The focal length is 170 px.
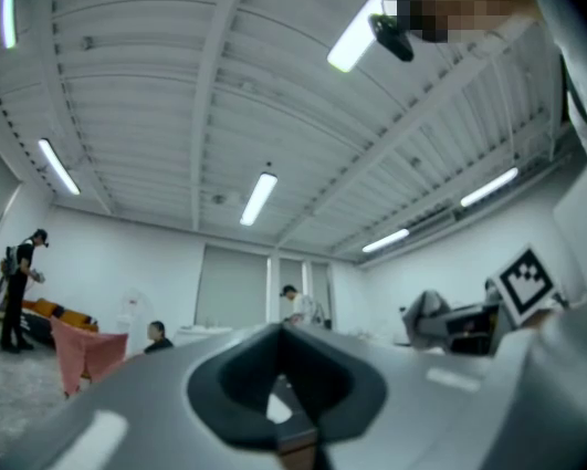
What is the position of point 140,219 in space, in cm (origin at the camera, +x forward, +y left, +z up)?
(256.3, 305.7, 34.5)

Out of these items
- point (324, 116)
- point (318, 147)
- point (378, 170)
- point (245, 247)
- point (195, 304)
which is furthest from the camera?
point (245, 247)

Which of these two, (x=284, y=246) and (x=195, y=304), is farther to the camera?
(x=284, y=246)

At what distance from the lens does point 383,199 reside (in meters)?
2.770

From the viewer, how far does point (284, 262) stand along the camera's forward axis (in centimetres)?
416.6

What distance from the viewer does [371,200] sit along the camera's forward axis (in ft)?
9.180

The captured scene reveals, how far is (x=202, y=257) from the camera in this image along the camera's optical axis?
3115mm

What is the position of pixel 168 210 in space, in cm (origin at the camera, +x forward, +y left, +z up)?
(270.5, 241.5, 49.8)

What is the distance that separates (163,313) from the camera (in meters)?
2.275

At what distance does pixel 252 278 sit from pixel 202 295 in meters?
1.146

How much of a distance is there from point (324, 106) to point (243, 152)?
40.71 inches

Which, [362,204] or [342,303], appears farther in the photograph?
[342,303]

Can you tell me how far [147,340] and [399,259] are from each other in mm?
6043

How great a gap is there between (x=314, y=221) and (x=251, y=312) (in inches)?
91.94

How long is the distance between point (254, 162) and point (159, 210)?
7.508ft

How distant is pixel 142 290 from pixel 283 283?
301.8 cm

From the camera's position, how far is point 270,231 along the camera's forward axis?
12.170 feet

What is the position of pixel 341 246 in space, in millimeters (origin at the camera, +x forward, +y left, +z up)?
(4399, -1280, -293)

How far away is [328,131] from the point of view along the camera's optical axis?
164.7 cm

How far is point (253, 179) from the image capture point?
7.430ft

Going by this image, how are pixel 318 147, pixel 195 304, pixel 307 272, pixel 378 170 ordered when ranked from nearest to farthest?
pixel 318 147, pixel 378 170, pixel 195 304, pixel 307 272

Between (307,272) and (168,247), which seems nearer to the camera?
(168,247)

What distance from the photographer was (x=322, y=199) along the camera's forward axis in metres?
2.590
